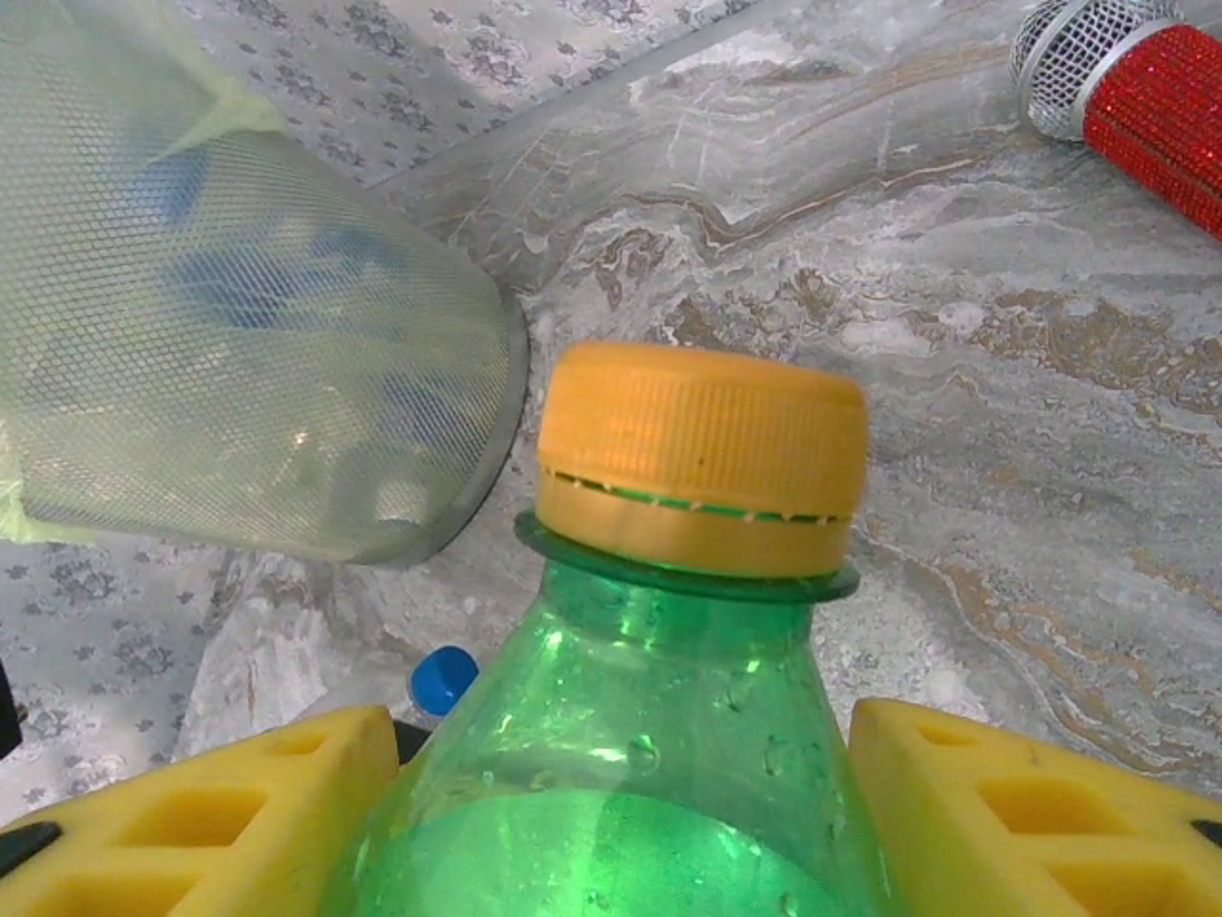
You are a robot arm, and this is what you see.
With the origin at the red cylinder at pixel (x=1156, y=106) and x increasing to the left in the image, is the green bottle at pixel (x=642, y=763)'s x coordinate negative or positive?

positive

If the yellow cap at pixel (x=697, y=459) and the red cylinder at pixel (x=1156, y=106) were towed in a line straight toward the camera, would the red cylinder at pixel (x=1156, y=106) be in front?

no

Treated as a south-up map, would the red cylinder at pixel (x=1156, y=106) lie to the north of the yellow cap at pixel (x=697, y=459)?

no

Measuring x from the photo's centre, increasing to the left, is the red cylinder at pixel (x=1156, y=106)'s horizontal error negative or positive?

negative

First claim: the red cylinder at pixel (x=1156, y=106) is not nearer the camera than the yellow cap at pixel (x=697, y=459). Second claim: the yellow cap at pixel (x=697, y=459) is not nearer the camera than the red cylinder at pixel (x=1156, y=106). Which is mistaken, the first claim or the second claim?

the second claim

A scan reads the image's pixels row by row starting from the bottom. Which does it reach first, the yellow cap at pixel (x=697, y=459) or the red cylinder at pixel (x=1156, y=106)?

the yellow cap

